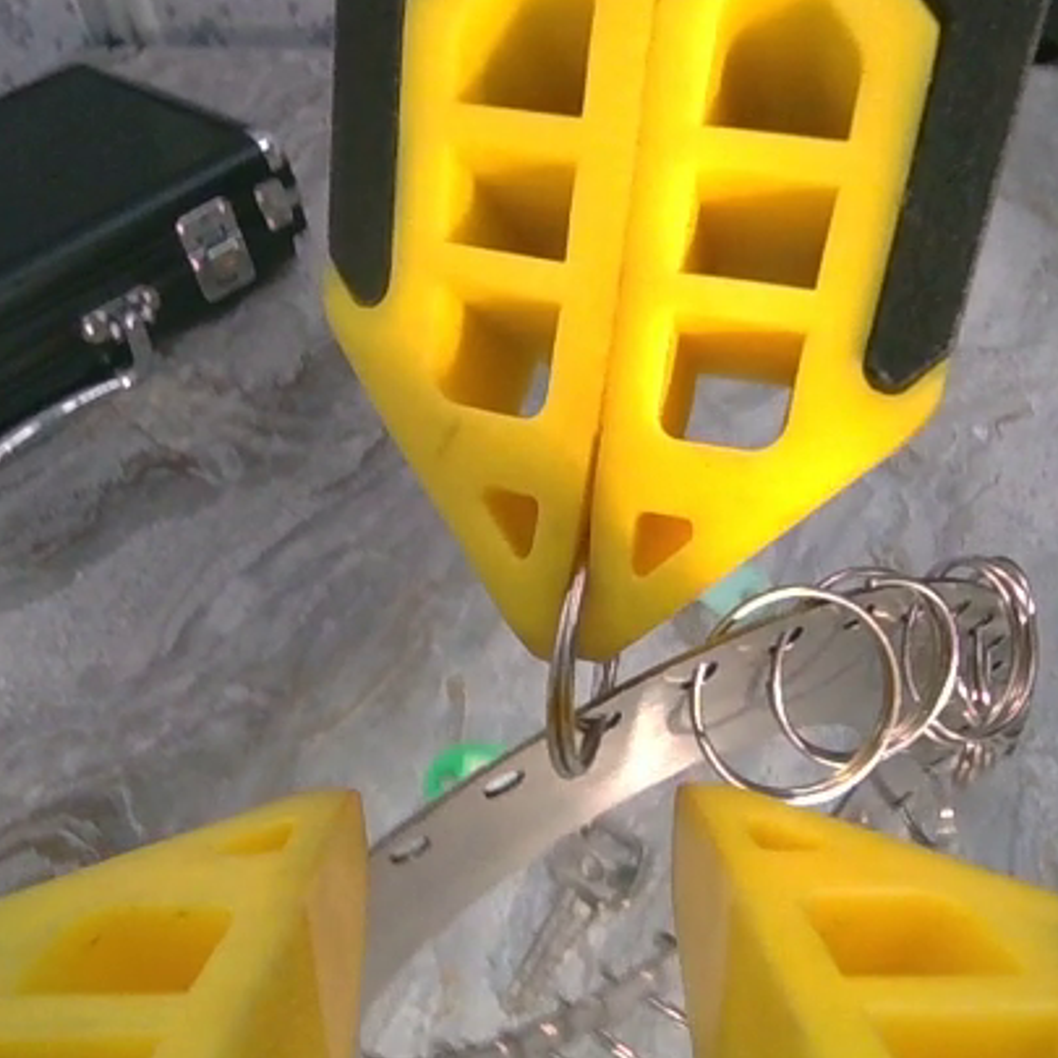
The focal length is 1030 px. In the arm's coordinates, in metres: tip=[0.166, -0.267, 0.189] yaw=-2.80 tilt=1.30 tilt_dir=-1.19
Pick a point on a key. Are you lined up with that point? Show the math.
Key: at (599, 868)
Going straight down, the gripper lands: below the picture
Gap right in the picture: about -0.002 m
Gap up in the picture: about 0.082 m
Picture right, in the arm's axes = (cos(yaw), sin(yaw)) = (cos(-2.80), sin(-2.80)) = (-0.942, -0.335)
Picture up, in the arm's axes = (-sin(yaw), cos(yaw)) = (0.335, -0.942)
Move = gap right * picture right + gap up * picture up = -0.002 * (-0.942, -0.335) + 0.082 * (0.335, -0.942) = (0.029, -0.077) m
New position = tip + move = (0.166, -0.267) + (0.029, -0.077) = (0.195, -0.344) m
Distance to move = sqrt(0.029^2 + (-0.077)^2) = 0.082 m
Lined up (within 0.02 m)? 0.082 >= 0.02, so no
